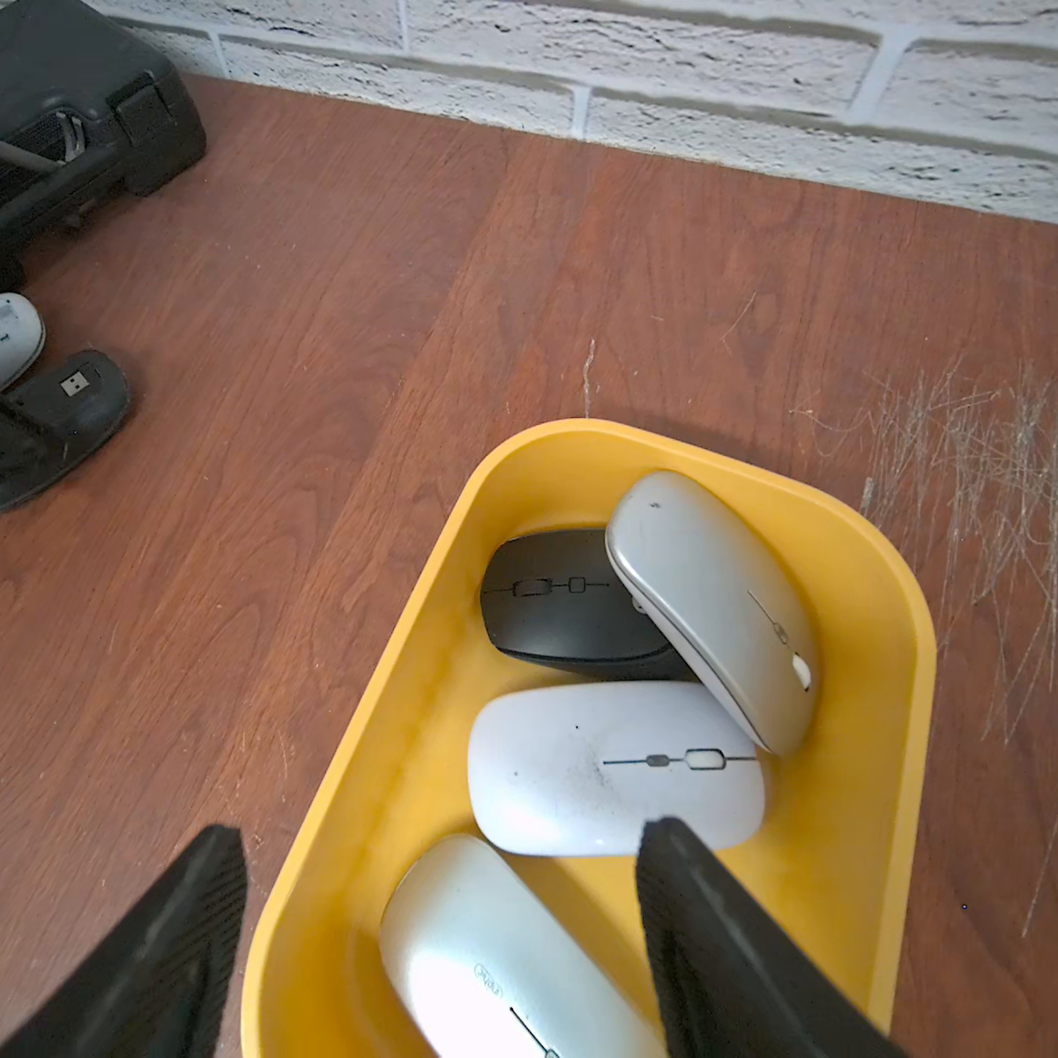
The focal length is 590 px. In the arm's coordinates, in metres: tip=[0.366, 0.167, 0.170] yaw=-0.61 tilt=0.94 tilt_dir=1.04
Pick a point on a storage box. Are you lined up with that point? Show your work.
Storage box: at (911, 642)
Where the gripper would land, going straight down: (484, 850)
Gap right in the picture ≈ 0.142 m
Gap up in the picture ≈ 0.057 m
Picture right, in the arm's axes = (cos(yaw), sin(yaw)) = (cos(-0.61), sin(-0.61)) = (0.820, -0.573)
Picture up, in the arm's axes = (-sin(yaw), cos(yaw)) = (0.573, 0.820)
Move = gap right · picture right + gap up · picture up = 0.142 · (0.820, -0.573) + 0.057 · (0.573, 0.820) = (0.149, -0.035) m
Target = tip + move = (0.366, 0.167) + (0.149, -0.035) = (0.515, 0.132) m
Length of the move = √(0.149² + (-0.035)²) = 0.153 m
Lined up (within 0.02 m)? 0.153 ≥ 0.02, so no
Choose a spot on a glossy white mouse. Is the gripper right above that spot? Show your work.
Glossy white mouse: at (479, 953)
Where the gripper would land, going straight down: (484, 850)
Gap right in the picture ≈ -0.002 m
Gap up in the picture ≈ -0.029 m
Picture right, in the arm's axes = (cos(yaw), sin(yaw)) = (cos(-0.61), sin(-0.61)) = (0.820, -0.573)
Picture up, in the arm's axes = (-sin(yaw), cos(yaw)) = (0.573, 0.820)
Move = gap right · picture right + gap up · picture up = -0.002 · (0.820, -0.573) + (-0.029) · (0.573, 0.820) = (-0.018, -0.023) m
Target = tip + move = (0.366, 0.167) + (-0.018, -0.023) = (0.348, 0.144) m
Length of the move = √((-0.018)² + (-0.023)²) = 0.029 m
Lined up (within 0.02 m)? 0.029 ≥ 0.02, so no
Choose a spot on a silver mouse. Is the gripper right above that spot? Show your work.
Silver mouse: at (708, 605)
Where the gripper would land, going straight down: (484, 850)
Gap right in the picture ≈ 0.083 m
Gap up in the picture ≈ 0.074 m
Picture right, in the arm's axes = (cos(yaw), sin(yaw)) = (cos(-0.61), sin(-0.61)) = (0.820, -0.573)
Picture up, in the arm's axes = (-sin(yaw), cos(yaw)) = (0.573, 0.820)
Move = gap right · picture right + gap up · picture up = 0.083 · (0.820, -0.573) + 0.074 · (0.573, 0.820) = (0.110, 0.013) m
Target = tip + move = (0.366, 0.167) + (0.110, 0.013) = (0.476, 0.180) m
Length of the move = √(0.110² + 0.013²) = 0.111 m
Lined up (within 0.02 m)? 0.111 ≥ 0.02, so no
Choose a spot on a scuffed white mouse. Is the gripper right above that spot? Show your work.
Scuffed white mouse: at (607, 770)
Where the gripper would land, going straight down: (484, 850)
Gap right in the picture ≈ 0.047 m
Gap up in the picture ≈ 0.025 m
Picture right, in the arm's axes = (cos(yaw), sin(yaw)) = (cos(-0.61), sin(-0.61)) = (0.820, -0.573)
Picture up, in the arm's axes = (-sin(yaw), cos(yaw)) = (0.573, 0.820)
Move = gap right · picture right + gap up · picture up = 0.047 · (0.820, -0.573) + 0.025 · (0.573, 0.820) = (0.053, -0.006) m
Target = tip + move = (0.366, 0.167) + (0.053, -0.006) = (0.419, 0.161) m
Length of the move = √(0.053² + (-0.006)²) = 0.053 m
Lined up (within 0.02 m)? 0.053 ≥ 0.02, so no
